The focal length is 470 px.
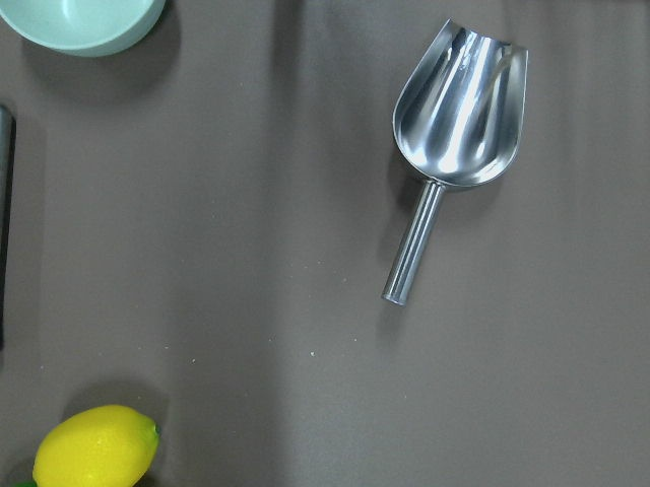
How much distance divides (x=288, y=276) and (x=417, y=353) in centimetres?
12.4

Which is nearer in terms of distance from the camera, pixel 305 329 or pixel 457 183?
pixel 457 183

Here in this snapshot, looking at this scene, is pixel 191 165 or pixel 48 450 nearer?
pixel 48 450

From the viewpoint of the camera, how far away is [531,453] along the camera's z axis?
0.38 m

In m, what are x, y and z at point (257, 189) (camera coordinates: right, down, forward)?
(-0.058, -0.044, 0.392)

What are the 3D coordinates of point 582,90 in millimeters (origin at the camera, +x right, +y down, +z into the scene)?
(216, -128, 395)

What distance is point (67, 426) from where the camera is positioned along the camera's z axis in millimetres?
338

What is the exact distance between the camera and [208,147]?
394 mm

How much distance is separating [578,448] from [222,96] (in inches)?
16.30

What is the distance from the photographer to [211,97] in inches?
15.59

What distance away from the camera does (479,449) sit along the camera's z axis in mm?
383

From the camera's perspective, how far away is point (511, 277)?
0.39 metres

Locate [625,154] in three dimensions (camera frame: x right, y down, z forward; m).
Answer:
(0.251, -0.073, 0.393)

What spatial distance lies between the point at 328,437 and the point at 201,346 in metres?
0.13

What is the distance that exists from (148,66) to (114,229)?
0.14 meters

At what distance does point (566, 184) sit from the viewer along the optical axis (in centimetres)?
39.2

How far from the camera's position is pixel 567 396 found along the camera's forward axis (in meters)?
0.38

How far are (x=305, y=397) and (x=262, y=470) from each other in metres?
0.07

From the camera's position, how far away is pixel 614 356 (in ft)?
1.27

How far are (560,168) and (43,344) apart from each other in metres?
0.45

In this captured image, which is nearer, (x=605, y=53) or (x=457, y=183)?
(x=457, y=183)
